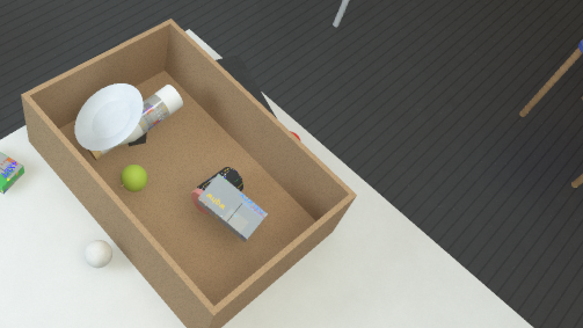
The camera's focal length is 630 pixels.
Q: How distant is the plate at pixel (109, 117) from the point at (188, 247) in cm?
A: 33 centimeters
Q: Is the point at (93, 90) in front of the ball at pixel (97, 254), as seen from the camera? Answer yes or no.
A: no
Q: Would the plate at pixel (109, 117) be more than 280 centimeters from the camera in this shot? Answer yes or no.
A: no
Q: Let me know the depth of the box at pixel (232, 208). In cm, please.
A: 127 centimeters
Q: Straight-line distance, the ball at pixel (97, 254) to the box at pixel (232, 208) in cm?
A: 28 centimeters
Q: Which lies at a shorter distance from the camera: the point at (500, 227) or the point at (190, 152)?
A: the point at (190, 152)
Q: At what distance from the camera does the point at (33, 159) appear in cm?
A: 135 centimeters
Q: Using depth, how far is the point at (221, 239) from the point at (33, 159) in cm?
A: 46 centimeters
